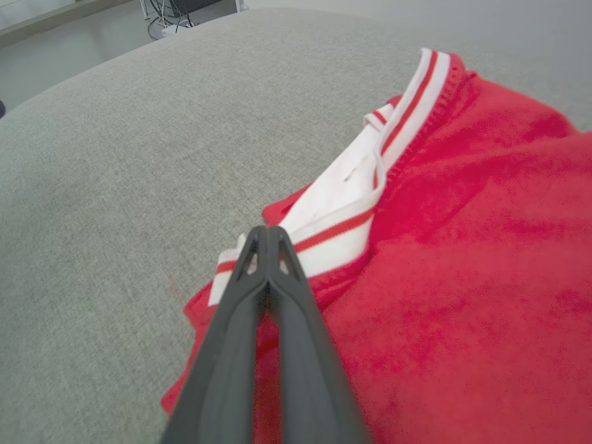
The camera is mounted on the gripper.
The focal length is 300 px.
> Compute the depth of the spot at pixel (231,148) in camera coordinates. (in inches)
7.5 in
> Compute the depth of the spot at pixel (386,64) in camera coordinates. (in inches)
10.7 in
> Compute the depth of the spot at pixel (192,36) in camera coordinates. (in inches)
13.5 in
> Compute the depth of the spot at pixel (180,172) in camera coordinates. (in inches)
7.0 in
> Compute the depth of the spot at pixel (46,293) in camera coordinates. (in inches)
5.2 in
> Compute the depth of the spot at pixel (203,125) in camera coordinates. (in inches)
8.2 in
